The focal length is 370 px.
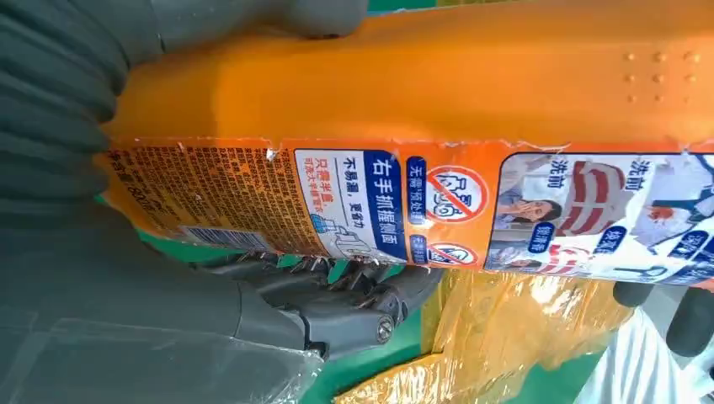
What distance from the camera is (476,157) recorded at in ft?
0.260

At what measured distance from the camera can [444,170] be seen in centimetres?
8.3

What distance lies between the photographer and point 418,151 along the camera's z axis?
0.271ft

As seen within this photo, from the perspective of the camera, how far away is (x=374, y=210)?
0.311 ft

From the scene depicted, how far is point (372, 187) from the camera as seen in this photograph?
0.091 meters
